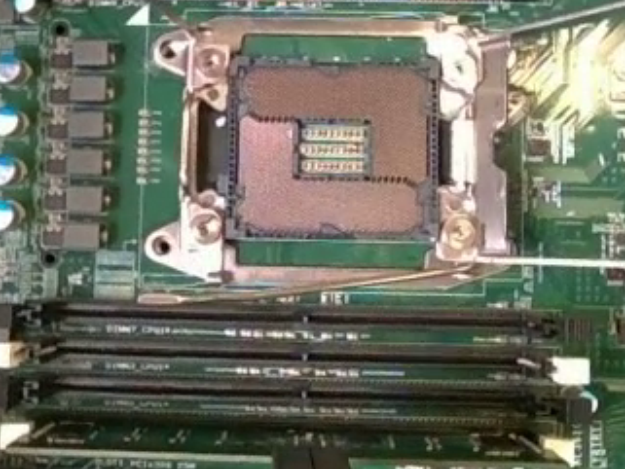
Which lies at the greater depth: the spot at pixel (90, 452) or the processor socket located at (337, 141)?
the processor socket located at (337, 141)
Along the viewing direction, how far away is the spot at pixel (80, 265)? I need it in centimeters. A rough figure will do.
around 21 centimeters
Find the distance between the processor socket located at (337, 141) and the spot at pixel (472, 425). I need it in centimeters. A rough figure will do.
around 9 centimeters
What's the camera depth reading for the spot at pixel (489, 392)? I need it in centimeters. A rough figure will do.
around 21 centimeters
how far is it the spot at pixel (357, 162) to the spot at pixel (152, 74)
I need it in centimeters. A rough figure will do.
around 6 centimeters
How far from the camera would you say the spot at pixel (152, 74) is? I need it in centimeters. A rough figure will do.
around 22 centimeters
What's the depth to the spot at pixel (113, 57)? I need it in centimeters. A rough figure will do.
around 22 centimeters
